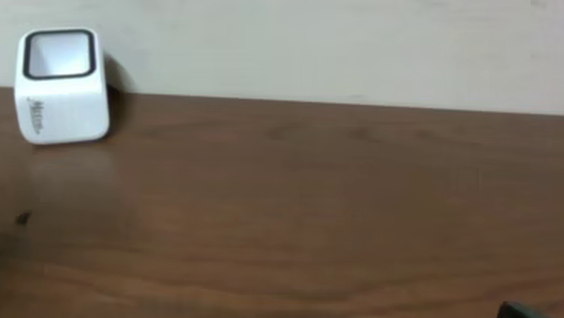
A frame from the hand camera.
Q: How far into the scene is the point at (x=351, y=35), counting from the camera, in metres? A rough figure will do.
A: 0.56 m from the camera.
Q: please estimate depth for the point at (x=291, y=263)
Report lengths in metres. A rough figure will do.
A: It's about 0.35 m away.
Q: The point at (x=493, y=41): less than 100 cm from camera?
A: yes
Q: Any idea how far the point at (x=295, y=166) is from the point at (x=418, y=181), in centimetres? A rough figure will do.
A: About 11 cm apart.
